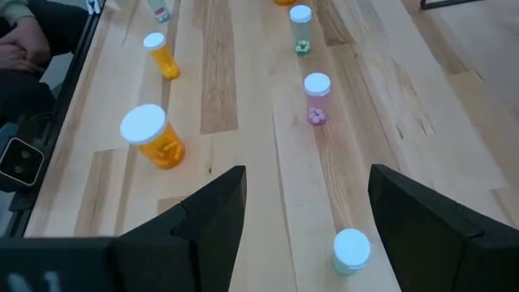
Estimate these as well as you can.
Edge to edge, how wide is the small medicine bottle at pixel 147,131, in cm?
4.2 cm
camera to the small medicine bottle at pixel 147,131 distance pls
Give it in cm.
29.1 cm
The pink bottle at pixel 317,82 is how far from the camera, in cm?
30.9 cm
